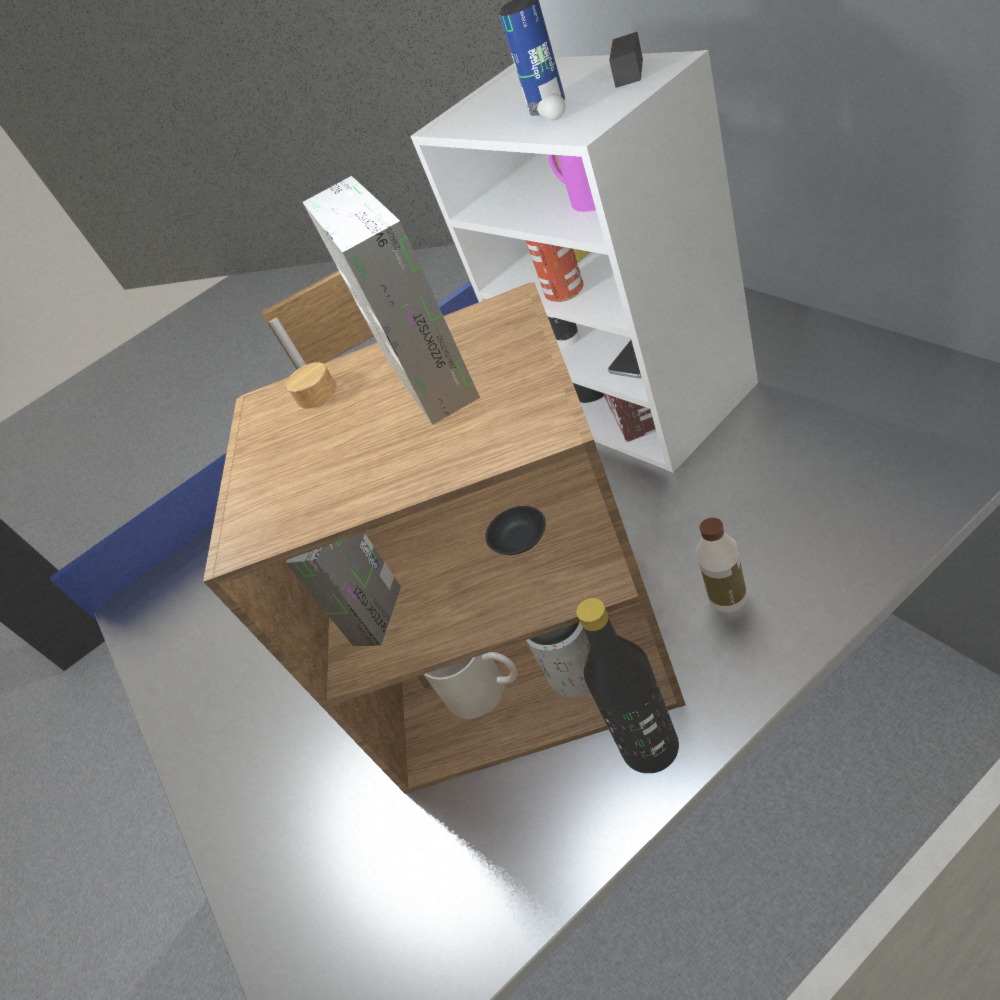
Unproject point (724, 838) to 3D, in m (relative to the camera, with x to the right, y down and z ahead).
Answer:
(0.494, 0.744, 1.758)

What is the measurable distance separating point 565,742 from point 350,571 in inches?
15.27

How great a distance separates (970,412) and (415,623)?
91.1cm

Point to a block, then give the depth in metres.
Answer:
(626, 59), 1.050 metres

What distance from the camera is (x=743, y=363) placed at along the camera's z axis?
138.2 cm

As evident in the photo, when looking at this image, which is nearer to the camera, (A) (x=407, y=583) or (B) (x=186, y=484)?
(A) (x=407, y=583)

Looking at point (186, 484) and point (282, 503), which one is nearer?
point (282, 503)

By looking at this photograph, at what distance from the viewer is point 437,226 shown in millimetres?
4224

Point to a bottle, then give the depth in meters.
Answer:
(627, 693), 0.881 meters

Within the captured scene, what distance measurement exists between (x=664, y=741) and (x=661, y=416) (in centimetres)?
52.7

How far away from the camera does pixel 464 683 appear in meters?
1.081

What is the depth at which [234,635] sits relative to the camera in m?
1.441

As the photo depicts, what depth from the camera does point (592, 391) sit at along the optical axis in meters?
1.519

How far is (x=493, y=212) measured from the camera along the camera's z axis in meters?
1.271

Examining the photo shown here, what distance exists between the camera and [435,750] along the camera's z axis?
1123mm

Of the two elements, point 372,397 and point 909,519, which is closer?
point 372,397

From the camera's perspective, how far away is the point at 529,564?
3.216 ft

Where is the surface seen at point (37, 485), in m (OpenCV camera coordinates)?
(-2.299, -0.072, 3.975)

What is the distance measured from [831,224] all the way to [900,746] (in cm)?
113.7
